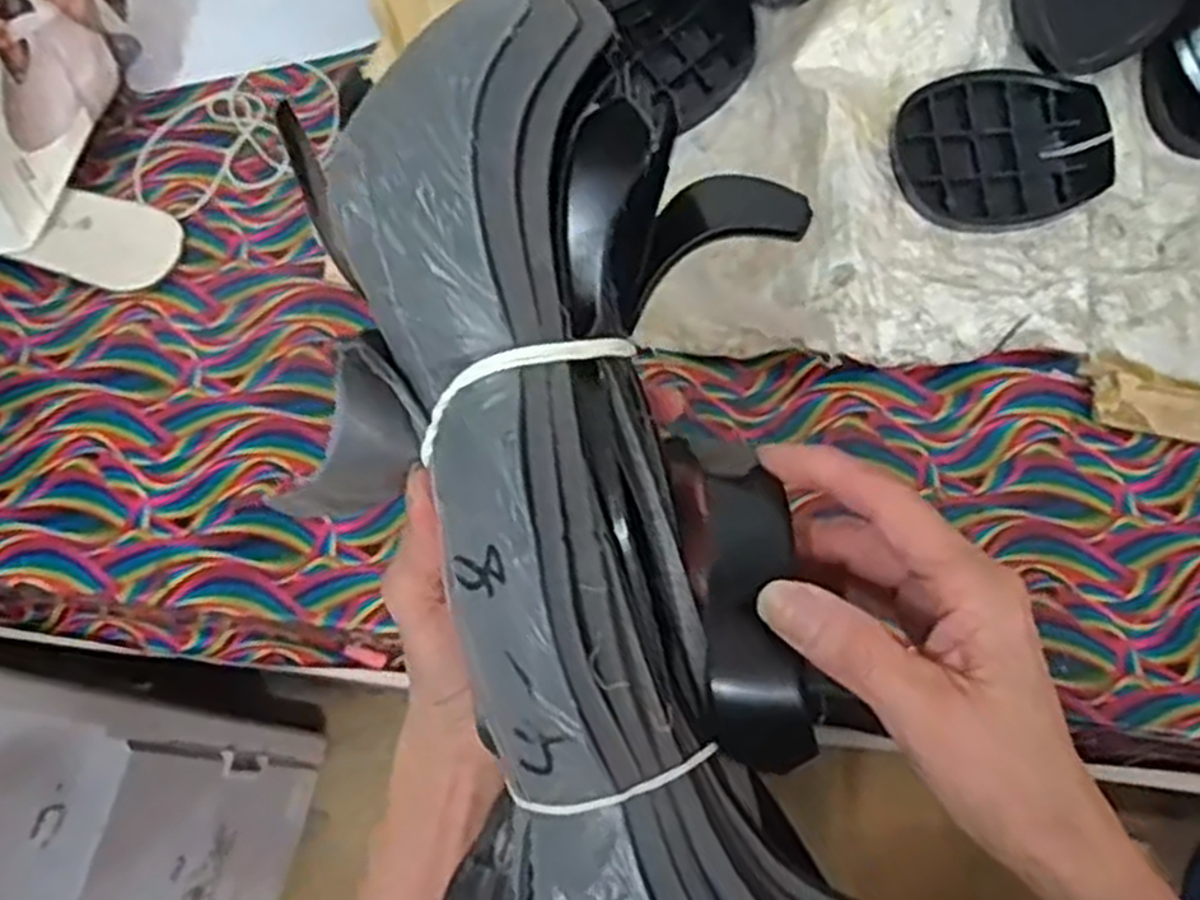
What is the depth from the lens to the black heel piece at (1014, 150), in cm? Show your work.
Edges: (888, 148), (1114, 148)
Actual size across the view ≈ 12.4 cm
Apparent size = 1114 - 888 = 226 px
Focal length ≈ 970 px
Distance from the camera = focal length * actual size / apparent size = 970 * 12.4 / 226 = 53.2 cm
